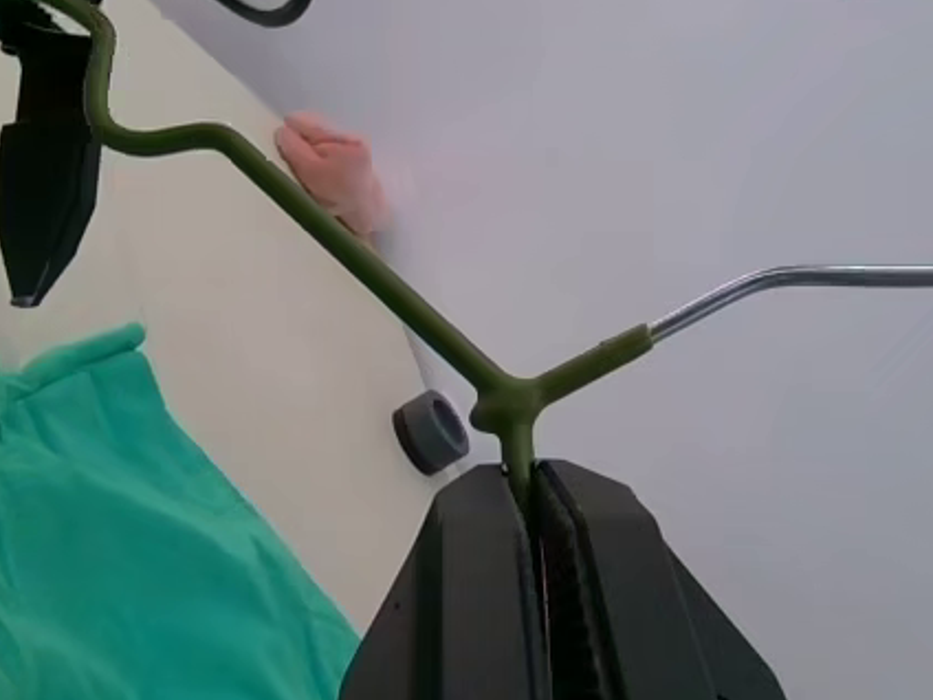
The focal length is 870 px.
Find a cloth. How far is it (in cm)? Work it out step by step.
Location: (333, 163)
Edges: (287, 117), (388, 218)
Size in the image = sqrt((388 - 287)^2 + (218 - 117)^2) = 143 px
Actual size ≈ 15.7 cm
Distance from the camera = focal length * actual size / size in the image = 870 * 15.7 / 143 = 95.5 cm
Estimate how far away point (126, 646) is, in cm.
31.7
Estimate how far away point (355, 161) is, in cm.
88.7
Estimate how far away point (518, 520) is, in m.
0.079
